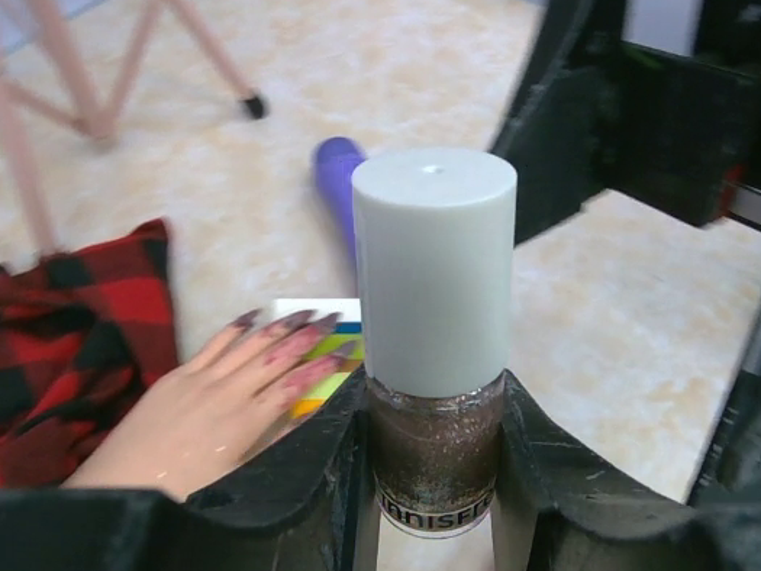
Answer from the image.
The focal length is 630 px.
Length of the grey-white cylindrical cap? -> 3.7 cm
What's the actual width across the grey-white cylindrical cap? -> 2.2 cm
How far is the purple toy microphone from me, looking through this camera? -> 49.8 cm
